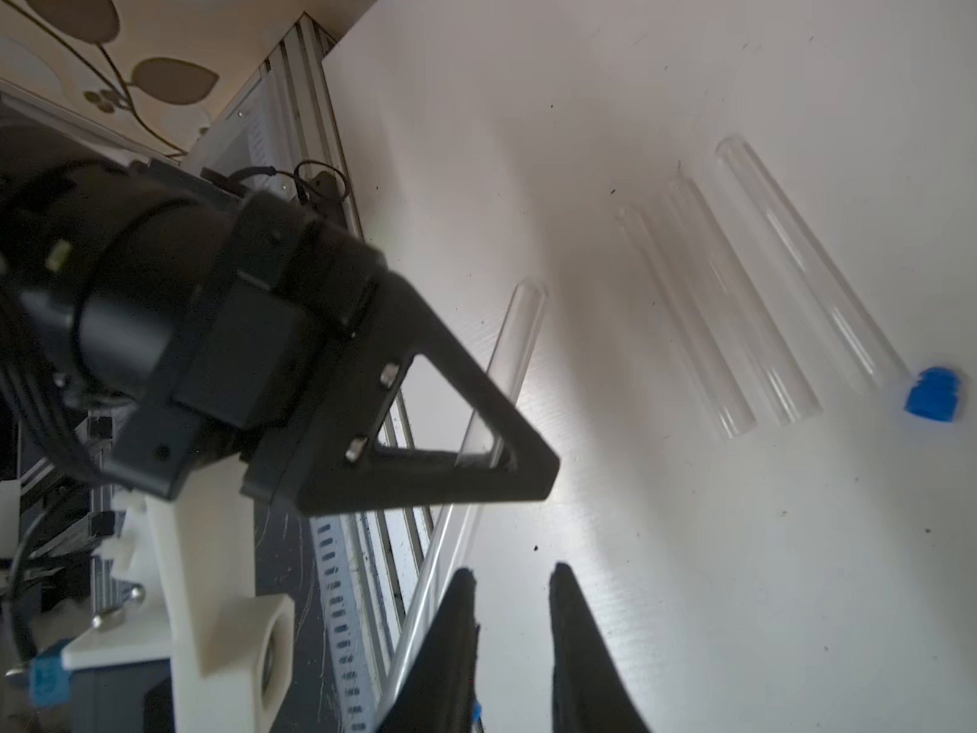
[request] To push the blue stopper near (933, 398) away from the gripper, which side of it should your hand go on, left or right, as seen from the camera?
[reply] left
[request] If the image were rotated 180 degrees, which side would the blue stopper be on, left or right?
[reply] left
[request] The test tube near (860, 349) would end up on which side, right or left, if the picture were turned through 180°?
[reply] left
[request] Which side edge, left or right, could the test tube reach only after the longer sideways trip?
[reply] left
